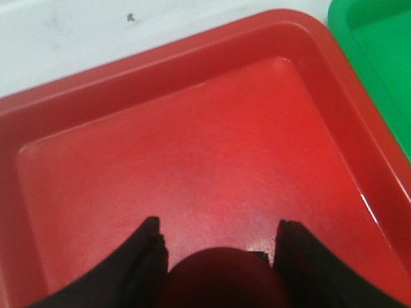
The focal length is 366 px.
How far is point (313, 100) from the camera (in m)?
0.279
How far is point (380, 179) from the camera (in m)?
0.241
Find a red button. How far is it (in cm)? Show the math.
Position in the image: (221, 303)
Edges: (157, 303), (288, 303)
Apparent size = 288 - 157 = 131 px
Actual size ≈ 3.6 cm
Distance = focal length · actual size / apparent size = 366 · 3.6 / 131 = 10.1 cm
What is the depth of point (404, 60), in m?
0.297
